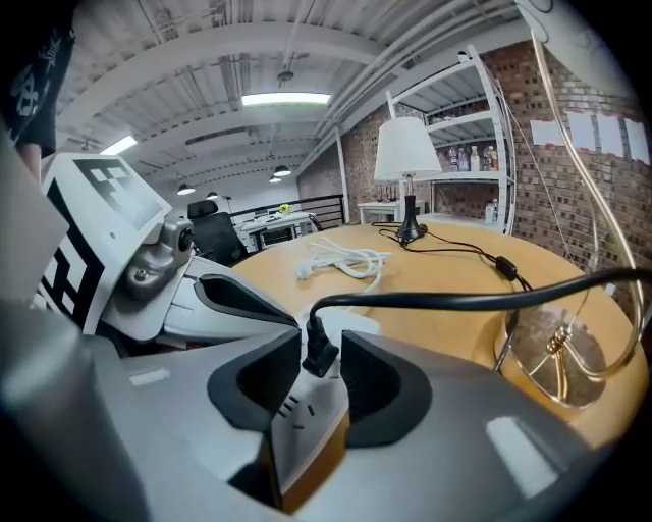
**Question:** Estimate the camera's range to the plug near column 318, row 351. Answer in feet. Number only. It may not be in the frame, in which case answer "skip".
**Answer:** 0.3

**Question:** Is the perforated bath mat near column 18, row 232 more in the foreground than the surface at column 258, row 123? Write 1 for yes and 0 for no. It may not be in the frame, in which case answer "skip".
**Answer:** skip

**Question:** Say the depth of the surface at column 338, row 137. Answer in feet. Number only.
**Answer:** 8.8

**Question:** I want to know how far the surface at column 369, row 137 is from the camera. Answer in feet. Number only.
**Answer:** 7.0

